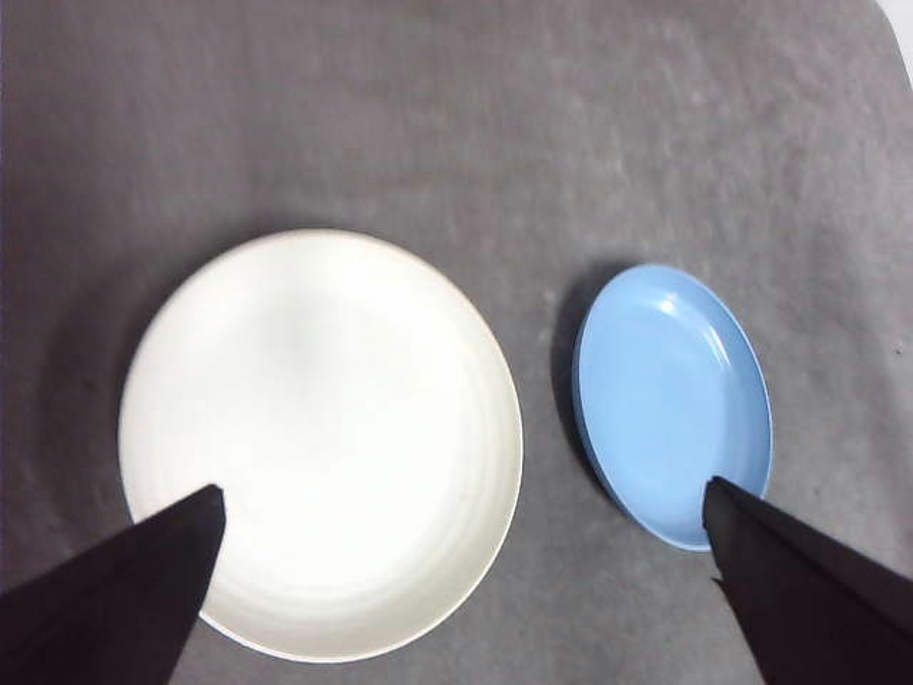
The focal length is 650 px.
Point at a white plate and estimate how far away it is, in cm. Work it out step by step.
Pixel: (321, 443)
Edges: (202, 269), (446, 617)
Size in pixels = √((446 − 202)² + (617 − 269)²) = 425 px
Physical size ≈ 20.1 cm
Depth = focal length × physical size / size in pixels = 650 × 20.1 / 425 = 30.7 cm
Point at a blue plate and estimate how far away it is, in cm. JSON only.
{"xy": [671, 400], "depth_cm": 47.8}
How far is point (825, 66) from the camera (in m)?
0.80
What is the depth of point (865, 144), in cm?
80.6
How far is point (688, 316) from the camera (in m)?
0.50
